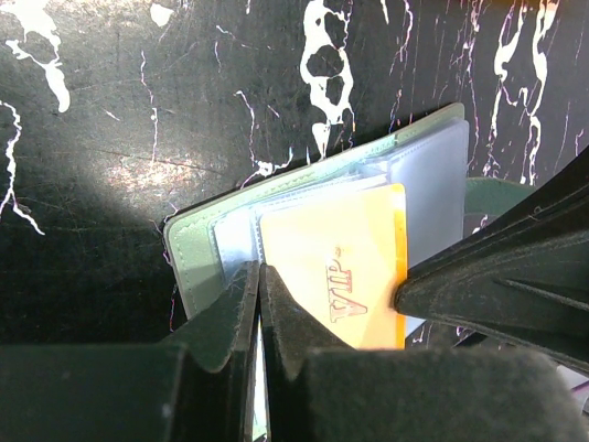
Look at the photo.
Operator: Give me the direct distance from the surface at x=202, y=144 to the surface at x=135, y=74. Roughly is fine.
Robot: 3cm
Operator: i need the depth for the surface at x=159, y=157
Roughly is fine.
Robot: 12cm
Operator: Can you tell me which is farther away, the surface at x=371, y=140 or the surface at x=304, y=63?
Robot: The surface at x=371, y=140
